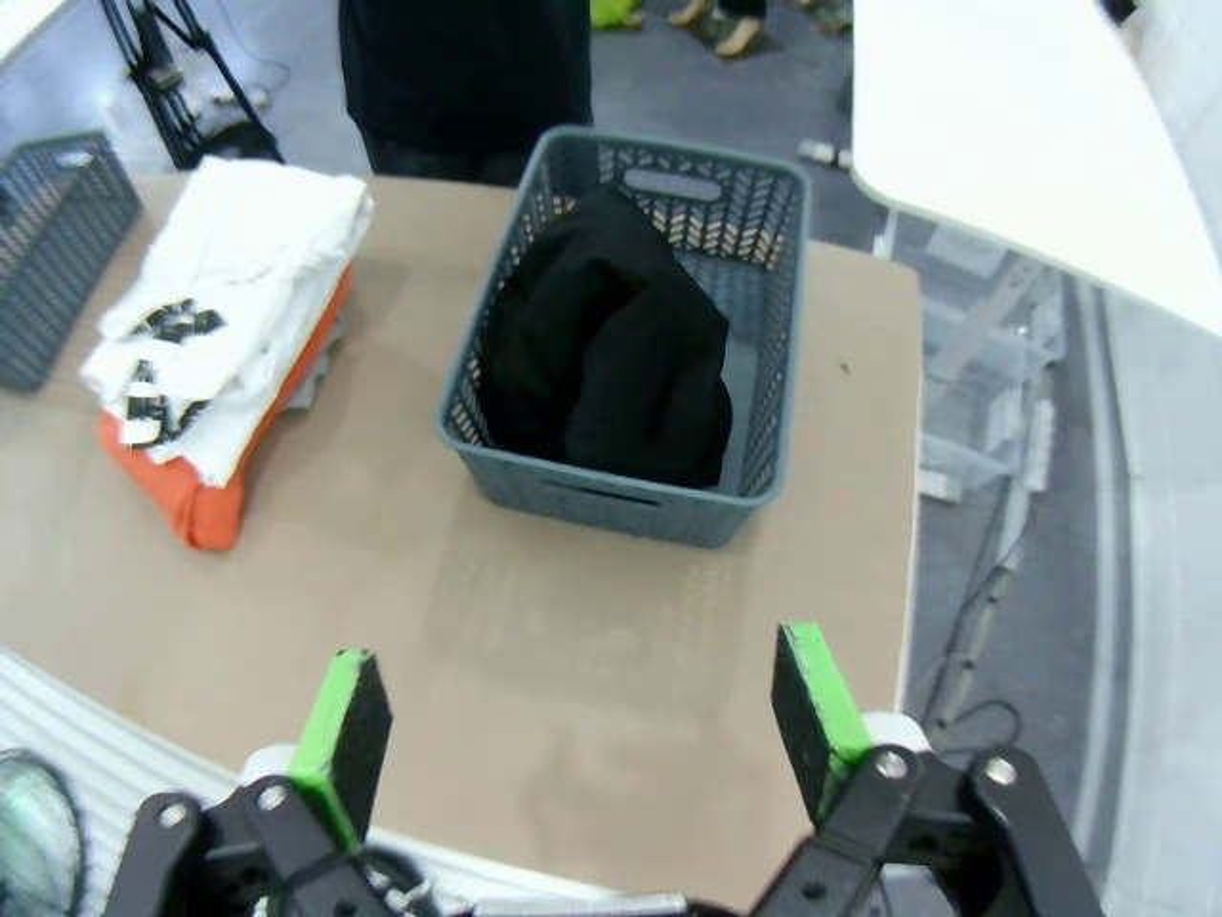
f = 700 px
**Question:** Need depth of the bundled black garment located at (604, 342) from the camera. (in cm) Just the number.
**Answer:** 41.9

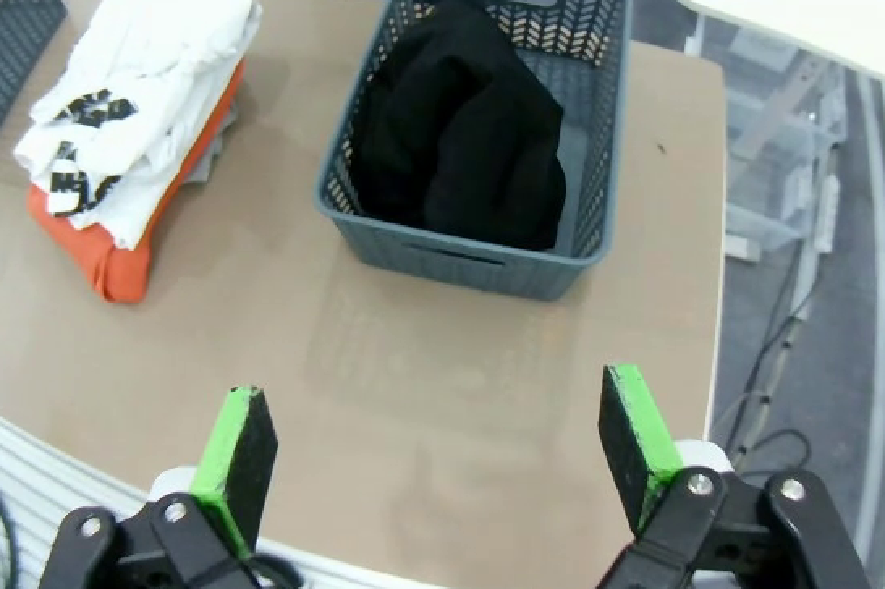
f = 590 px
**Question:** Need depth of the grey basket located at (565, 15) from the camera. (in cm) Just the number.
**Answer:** 57.2

